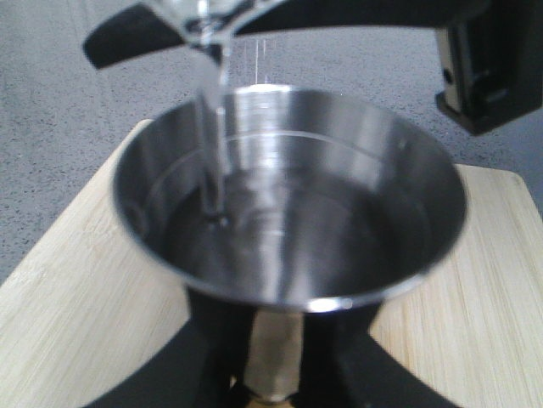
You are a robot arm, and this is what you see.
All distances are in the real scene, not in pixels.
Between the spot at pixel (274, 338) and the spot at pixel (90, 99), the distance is 36.0cm.
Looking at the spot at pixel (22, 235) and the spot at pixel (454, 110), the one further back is the spot at pixel (22, 235).
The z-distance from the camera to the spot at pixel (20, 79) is 39.4cm.
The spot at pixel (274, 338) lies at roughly 7.0cm from the camera.
